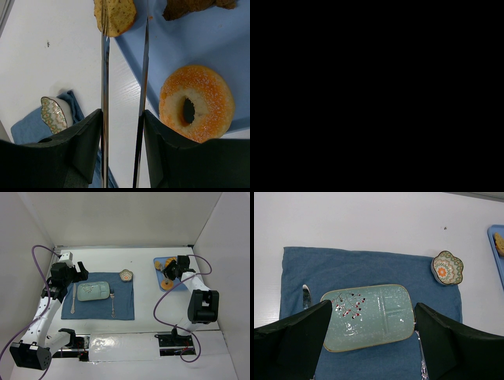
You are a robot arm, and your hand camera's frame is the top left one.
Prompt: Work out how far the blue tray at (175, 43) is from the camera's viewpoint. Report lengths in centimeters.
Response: about 19.6 cm

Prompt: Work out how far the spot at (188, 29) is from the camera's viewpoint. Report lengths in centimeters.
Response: about 18.3 cm

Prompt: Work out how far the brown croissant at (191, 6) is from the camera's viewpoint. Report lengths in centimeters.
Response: about 15.4 cm

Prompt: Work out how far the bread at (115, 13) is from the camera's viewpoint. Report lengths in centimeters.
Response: about 20.2 cm

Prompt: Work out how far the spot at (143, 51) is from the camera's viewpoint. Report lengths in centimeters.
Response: about 22.3 cm

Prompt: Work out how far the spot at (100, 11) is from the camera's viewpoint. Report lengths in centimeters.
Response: about 21.5 cm

